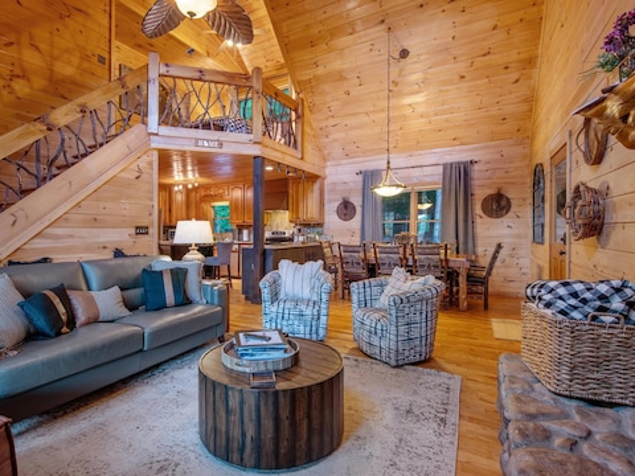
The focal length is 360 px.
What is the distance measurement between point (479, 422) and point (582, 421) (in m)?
0.65

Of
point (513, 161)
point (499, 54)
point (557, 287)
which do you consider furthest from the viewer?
point (513, 161)

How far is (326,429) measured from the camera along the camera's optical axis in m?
1.83

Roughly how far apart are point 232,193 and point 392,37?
4.61 metres

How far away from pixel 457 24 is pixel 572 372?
16.3 feet

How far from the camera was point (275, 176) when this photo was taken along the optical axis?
7537 mm

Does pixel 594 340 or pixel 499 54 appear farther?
pixel 499 54

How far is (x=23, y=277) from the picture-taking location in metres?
2.41

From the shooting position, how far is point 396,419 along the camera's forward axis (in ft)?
7.46

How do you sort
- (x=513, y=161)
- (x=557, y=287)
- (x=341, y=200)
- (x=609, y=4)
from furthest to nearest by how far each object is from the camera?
(x=341, y=200), (x=513, y=161), (x=609, y=4), (x=557, y=287)

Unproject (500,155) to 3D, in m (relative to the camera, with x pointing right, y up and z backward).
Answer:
(3.10, 1.43, -6.56)

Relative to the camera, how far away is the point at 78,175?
378 cm

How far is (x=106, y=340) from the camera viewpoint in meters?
2.28

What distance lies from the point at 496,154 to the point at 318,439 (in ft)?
20.3

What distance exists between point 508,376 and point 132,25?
291 inches

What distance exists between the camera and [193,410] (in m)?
2.22

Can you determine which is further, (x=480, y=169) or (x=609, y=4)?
(x=480, y=169)

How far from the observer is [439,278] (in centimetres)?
516

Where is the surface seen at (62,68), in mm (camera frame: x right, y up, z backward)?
(-3604, 2403, -4654)

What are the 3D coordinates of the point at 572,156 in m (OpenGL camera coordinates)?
(2.43, 0.79, -3.77)

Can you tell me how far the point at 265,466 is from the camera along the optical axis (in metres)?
1.70

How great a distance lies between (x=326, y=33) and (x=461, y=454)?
5.77m

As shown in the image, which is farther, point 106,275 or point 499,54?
point 499,54
